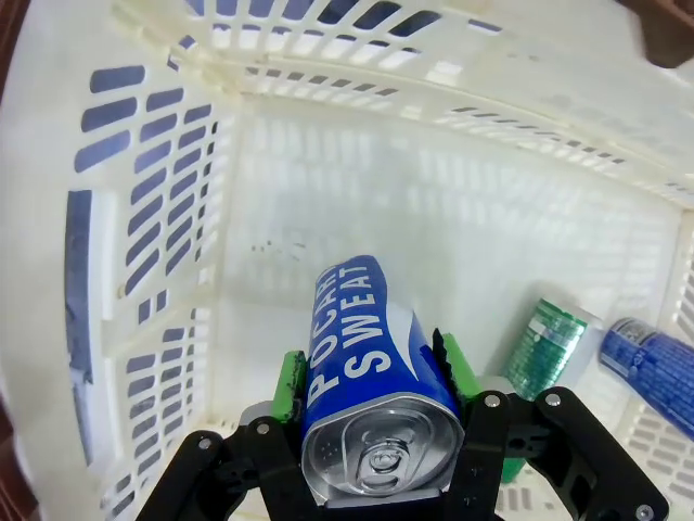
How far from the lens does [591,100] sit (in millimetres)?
111

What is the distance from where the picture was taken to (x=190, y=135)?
6.78 inches

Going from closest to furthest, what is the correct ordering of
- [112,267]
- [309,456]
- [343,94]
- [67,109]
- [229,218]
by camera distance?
[67,109] → [309,456] → [112,267] → [343,94] → [229,218]

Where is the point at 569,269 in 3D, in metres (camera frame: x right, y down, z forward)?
(0.161, 0.002, 0.255)

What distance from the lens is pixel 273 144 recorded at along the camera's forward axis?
0.24m

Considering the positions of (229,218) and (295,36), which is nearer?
(295,36)

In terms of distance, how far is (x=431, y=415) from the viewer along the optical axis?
103mm

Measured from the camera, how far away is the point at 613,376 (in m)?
0.26

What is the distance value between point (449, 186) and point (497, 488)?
0.20 metres

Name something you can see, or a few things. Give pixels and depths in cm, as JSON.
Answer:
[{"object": "green can", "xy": [547, 347], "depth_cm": 22.2}, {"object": "blue can", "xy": [374, 368], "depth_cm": 11.3}]

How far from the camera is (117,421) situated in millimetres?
134

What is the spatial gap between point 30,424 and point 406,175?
0.23 meters

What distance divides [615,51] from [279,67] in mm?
140

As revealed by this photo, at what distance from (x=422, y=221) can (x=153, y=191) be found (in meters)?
0.16

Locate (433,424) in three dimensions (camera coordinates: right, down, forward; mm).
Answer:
(24, 45, 103)

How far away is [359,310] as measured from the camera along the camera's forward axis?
14.6 centimetres

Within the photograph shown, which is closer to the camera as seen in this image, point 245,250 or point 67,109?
point 67,109

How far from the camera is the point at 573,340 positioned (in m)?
0.21
